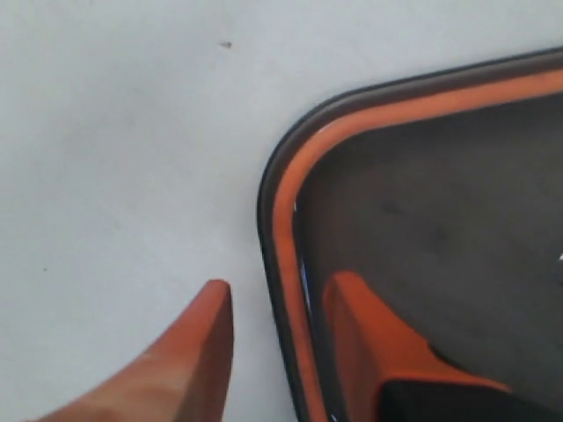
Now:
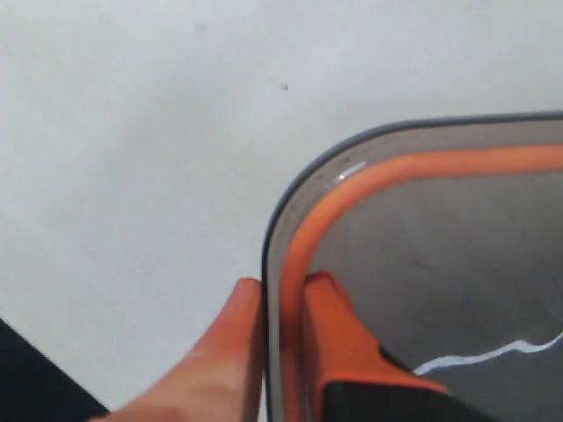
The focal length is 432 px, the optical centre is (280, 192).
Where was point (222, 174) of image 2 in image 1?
[134, 143]
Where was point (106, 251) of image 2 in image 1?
out of view
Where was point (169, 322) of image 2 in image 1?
[67, 326]
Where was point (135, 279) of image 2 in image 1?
[19, 273]
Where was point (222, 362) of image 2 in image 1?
on the gripper
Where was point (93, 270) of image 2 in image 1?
out of view
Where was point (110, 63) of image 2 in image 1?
out of view
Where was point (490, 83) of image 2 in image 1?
[494, 42]
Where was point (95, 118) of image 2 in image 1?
out of view
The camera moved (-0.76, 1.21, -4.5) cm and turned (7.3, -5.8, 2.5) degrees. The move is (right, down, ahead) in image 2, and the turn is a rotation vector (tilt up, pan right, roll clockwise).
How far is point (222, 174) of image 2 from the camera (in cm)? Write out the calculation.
Same point in image 1: (134, 143)
Lens distortion: small
With the camera's turn undone = (134, 143) rotated by (-7.3, 5.8, -2.5) degrees = (181, 204)
Disparity in x = 181 - 222 = -41 px
Pixels from centre = 181 - 280 = -99 px
Depth = (focal length * move right - pixels from centre * move ahead) / disparity = (432 * (-0.76) - (-99) * (-4.5)) / (-41) = (-328.32 - 445.5) / (-41) = -773.82 / (-41) = 18.9 cm
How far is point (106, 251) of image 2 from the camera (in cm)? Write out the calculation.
Same point in image 1: out of view, so can't triangulate
Depth by eye ~ 20.5 cm
